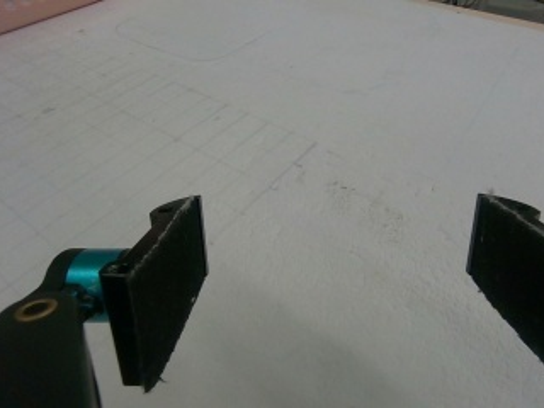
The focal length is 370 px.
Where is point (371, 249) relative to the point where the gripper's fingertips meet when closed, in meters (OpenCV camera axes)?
(0.031, 0.016, 0.065)

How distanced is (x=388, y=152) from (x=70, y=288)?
192 millimetres

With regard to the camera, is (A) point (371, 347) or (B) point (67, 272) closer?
(B) point (67, 272)

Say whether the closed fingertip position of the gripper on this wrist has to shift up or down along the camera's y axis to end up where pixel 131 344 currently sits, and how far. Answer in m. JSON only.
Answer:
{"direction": "down", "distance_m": 0.020}

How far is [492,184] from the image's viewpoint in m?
0.200

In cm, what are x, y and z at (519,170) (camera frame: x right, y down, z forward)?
(14.5, -1.9, 20.6)

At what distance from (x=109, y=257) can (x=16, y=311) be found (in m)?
0.019

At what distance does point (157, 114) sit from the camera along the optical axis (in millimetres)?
268

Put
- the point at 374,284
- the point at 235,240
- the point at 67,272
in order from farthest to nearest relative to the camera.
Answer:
the point at 235,240
the point at 374,284
the point at 67,272

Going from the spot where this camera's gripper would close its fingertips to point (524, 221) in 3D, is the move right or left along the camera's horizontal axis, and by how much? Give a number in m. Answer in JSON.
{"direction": "right", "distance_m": 0.038}

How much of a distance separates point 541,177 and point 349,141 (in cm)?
11.3

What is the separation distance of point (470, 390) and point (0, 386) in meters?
0.143

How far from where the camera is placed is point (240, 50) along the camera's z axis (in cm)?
33.0

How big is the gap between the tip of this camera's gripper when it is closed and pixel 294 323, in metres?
0.062

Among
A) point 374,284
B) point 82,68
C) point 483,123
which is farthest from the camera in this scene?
point 82,68

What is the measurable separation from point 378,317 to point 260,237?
68mm

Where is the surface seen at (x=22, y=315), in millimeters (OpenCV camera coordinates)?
(-40, 18, 63)

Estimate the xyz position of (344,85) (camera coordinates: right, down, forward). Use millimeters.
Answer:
(56, -91, 280)

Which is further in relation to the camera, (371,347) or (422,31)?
(422,31)

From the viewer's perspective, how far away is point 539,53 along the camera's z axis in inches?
11.70

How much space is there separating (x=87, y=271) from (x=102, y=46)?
1.113 feet

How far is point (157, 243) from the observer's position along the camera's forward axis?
0.080m

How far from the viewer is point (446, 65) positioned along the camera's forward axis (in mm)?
292

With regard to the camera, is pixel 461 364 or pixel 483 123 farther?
pixel 483 123

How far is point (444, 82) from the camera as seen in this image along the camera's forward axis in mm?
274

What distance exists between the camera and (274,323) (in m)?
0.156

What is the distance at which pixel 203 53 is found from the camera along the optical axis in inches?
13.00
